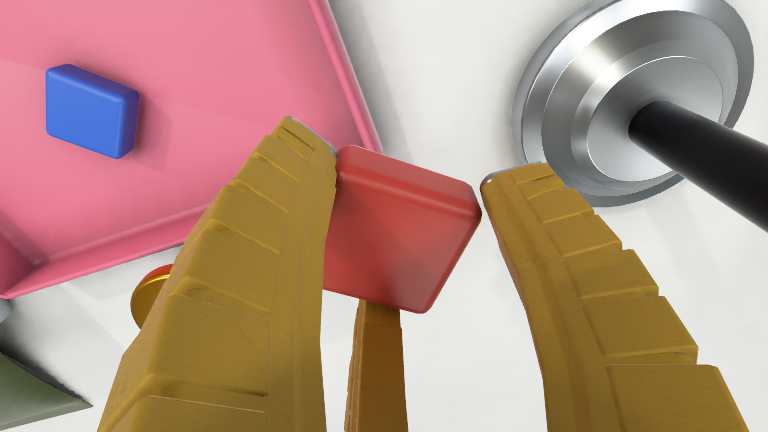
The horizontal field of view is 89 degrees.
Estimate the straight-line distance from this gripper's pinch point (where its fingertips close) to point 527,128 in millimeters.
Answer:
175

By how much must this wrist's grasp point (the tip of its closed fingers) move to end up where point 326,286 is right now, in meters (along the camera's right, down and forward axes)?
(-0.025, 0.021, -0.001)

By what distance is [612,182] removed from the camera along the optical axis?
26.8 cm

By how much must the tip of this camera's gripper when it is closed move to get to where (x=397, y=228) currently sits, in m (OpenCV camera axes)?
(-0.001, 0.001, -0.013)

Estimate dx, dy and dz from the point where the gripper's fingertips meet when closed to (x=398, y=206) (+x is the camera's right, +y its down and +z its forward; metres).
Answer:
(-0.001, -0.006, -0.018)

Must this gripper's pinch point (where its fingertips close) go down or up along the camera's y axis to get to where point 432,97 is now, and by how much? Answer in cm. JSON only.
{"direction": "up", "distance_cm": 8.9}

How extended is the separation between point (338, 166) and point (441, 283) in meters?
0.054

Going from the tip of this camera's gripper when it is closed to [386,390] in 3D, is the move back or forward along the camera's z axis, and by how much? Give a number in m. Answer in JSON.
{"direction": "back", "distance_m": 0.022}

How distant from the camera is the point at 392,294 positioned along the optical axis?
0.449 ft

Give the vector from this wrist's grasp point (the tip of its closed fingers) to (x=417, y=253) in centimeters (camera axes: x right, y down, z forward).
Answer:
(0.6, 0.9, -0.8)

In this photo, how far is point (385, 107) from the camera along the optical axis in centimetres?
28.4

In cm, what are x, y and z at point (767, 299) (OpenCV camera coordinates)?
(37.7, 8.2, 38.3)

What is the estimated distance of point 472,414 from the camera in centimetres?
48.4

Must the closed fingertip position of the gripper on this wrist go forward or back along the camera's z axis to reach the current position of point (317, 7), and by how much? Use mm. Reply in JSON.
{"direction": "forward", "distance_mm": 75}

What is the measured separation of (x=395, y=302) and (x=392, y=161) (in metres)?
0.050

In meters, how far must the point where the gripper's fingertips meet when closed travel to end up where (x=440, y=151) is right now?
0.179

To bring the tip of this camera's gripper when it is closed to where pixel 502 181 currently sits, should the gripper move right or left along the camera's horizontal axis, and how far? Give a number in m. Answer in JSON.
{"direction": "right", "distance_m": 0.032}

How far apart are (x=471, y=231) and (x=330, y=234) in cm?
4.5

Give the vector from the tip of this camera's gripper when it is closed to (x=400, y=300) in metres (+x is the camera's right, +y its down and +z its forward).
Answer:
(0.001, 0.027, 0.003)

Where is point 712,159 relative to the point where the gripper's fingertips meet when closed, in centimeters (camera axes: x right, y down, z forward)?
(15.0, -3.0, 4.8)
